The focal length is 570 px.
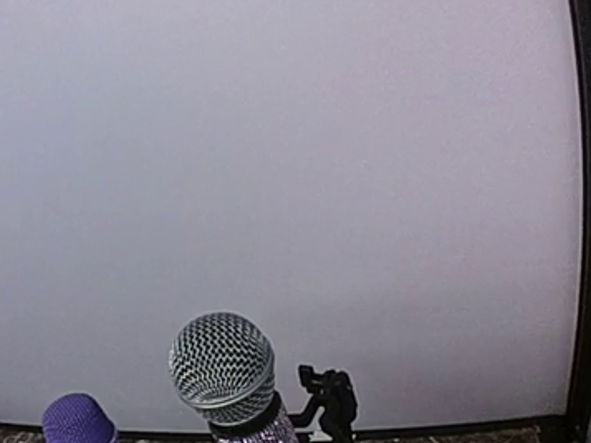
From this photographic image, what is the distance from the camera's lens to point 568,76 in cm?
52.1

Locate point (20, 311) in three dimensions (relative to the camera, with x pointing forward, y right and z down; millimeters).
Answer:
(757, -401, 132)

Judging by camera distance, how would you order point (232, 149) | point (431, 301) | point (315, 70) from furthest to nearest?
point (431, 301)
point (232, 149)
point (315, 70)

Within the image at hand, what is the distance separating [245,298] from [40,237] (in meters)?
0.284

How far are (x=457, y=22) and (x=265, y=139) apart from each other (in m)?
0.234

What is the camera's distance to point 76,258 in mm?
699

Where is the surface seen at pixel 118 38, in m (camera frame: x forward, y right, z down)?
(0.571, -0.185, -0.200)

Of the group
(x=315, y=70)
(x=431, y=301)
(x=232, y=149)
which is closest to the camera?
(x=315, y=70)

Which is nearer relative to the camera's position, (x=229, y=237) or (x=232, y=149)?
(x=232, y=149)

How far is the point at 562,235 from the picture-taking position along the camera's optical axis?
0.590 m

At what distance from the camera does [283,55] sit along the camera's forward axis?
55.8 cm

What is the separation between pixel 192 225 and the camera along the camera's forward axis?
0.653 metres

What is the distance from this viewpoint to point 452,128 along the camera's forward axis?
0.563m

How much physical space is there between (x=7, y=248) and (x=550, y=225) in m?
0.691

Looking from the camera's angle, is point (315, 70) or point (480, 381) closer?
point (315, 70)

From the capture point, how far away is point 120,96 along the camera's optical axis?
59.9cm

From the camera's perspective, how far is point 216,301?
0.693 meters

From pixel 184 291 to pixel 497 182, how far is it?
39.3 cm

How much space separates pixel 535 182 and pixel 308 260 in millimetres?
268

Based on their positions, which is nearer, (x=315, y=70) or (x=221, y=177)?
(x=315, y=70)

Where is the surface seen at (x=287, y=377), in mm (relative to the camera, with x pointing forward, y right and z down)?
(726, -8, 204)

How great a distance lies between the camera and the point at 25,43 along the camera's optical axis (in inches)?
23.05

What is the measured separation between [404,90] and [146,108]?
276 millimetres
